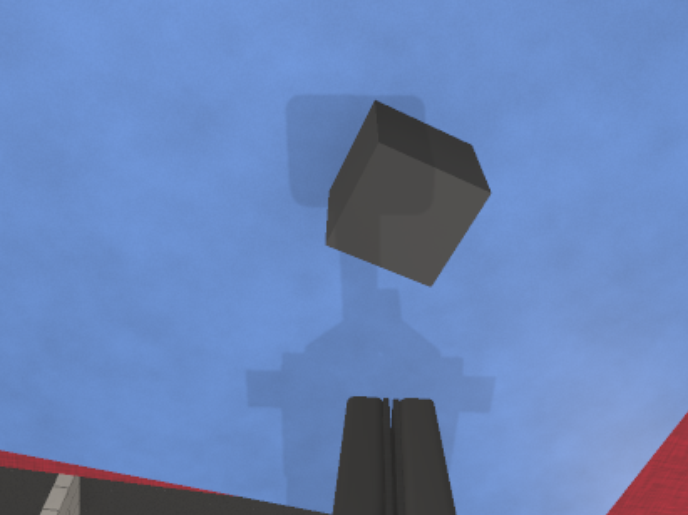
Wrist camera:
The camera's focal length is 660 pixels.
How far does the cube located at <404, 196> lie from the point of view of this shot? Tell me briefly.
About 22.6 cm from the camera.
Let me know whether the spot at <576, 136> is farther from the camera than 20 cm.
yes
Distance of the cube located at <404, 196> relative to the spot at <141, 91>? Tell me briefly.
It's about 10.9 cm.
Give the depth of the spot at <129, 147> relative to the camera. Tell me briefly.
Roughly 26.4 cm from the viewpoint.
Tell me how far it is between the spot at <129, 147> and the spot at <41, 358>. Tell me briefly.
It comes to 12.3 cm.
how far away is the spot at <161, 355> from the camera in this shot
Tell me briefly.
Estimated at 32.0 cm.
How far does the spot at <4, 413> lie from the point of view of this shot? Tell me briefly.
I'd say 34.1 cm.
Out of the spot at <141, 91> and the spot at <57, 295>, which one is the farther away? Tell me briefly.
My answer is the spot at <57, 295>.
